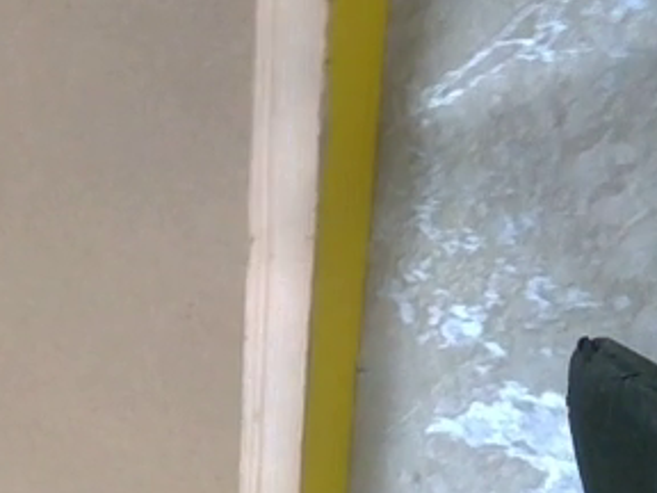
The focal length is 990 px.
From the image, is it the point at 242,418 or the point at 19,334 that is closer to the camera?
the point at 242,418

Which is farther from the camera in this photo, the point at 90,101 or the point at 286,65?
the point at 90,101

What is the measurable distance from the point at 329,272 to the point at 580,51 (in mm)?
62

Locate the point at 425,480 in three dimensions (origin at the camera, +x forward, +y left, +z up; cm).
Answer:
(20.4, -2.0, -4.8)

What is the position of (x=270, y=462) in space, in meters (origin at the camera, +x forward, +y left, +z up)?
(0.209, 0.013, -0.045)

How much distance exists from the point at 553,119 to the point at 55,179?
123mm

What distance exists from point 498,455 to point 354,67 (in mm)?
79

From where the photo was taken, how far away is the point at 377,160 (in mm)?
189

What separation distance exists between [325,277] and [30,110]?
0.295ft

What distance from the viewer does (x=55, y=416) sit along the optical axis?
26.0 cm

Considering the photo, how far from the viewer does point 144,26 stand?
0.208m

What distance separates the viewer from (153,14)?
20.6 centimetres

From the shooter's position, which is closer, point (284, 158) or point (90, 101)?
point (284, 158)

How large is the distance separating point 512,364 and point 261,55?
0.074 metres

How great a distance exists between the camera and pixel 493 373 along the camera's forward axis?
188 mm

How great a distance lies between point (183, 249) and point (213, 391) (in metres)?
0.034

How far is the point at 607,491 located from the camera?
0.134 m

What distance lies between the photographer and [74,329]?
0.247 meters

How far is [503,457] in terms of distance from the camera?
19.3 cm

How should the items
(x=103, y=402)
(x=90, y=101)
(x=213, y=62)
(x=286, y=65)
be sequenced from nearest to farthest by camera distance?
(x=286, y=65)
(x=213, y=62)
(x=90, y=101)
(x=103, y=402)

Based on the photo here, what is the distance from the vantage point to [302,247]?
18.9cm

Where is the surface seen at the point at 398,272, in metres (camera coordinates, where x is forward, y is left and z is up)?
(0.193, -0.013, -0.005)

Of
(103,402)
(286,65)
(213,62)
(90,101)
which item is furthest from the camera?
(103,402)
